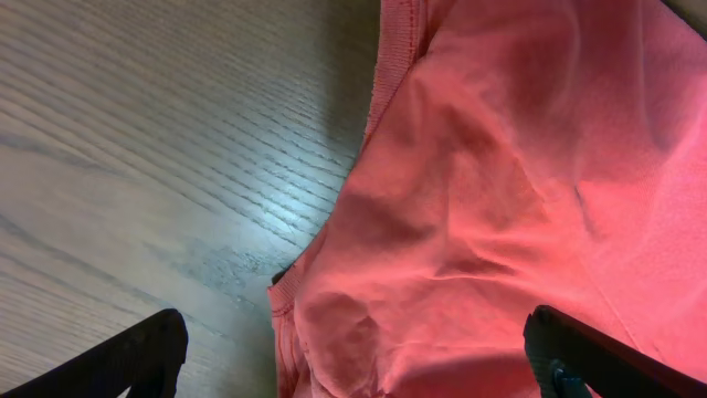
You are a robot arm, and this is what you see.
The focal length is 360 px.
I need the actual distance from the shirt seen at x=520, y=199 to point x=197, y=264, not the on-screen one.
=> 177mm.
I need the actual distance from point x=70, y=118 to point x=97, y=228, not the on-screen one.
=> 62mm.
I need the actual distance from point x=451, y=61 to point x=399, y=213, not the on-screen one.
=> 71mm.
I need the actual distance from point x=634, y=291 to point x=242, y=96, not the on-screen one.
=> 221mm.
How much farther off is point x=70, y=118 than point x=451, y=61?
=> 31mm.
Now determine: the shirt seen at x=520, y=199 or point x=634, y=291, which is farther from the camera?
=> Point x=634, y=291.
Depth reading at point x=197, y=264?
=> 208mm.
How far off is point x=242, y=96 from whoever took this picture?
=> 176mm.
